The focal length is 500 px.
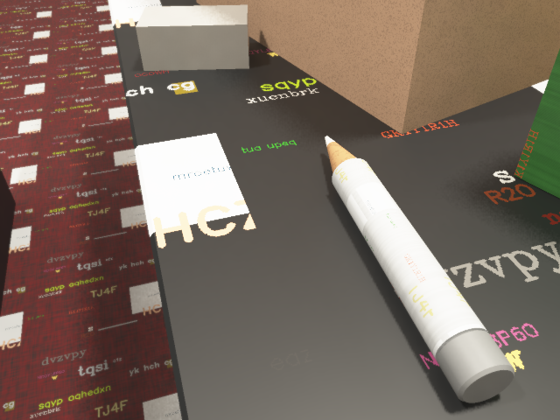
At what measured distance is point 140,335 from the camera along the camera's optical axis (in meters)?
0.989

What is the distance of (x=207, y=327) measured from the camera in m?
0.172

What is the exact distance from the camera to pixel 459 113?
285 mm

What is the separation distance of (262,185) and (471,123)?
0.126 metres

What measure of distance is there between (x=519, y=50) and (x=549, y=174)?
97mm

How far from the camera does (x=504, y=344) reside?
166 mm

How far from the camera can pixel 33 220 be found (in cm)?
125.9

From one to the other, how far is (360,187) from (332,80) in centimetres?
12.3

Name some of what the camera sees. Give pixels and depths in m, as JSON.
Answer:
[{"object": "block", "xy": [193, 38], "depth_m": 0.318}]

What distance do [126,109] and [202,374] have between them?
166.2cm

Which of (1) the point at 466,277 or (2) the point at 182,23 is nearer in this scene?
(1) the point at 466,277

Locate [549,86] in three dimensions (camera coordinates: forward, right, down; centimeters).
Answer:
(20.7, 11.1, -5.1)

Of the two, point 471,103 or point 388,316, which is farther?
point 471,103

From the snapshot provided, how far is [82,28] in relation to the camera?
90.01 inches

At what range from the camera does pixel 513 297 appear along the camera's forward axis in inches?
7.14

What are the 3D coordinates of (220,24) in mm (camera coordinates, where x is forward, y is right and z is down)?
(314, -37, -115)

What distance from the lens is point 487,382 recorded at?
142mm

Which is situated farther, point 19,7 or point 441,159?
point 19,7
